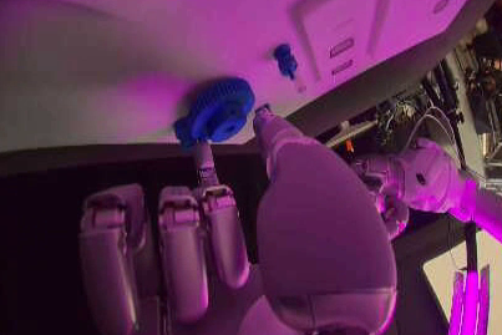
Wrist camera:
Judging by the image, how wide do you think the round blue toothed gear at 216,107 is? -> 4.2 cm
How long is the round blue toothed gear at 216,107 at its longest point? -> 7.4 cm
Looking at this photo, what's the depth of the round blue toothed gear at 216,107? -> 12.6 cm
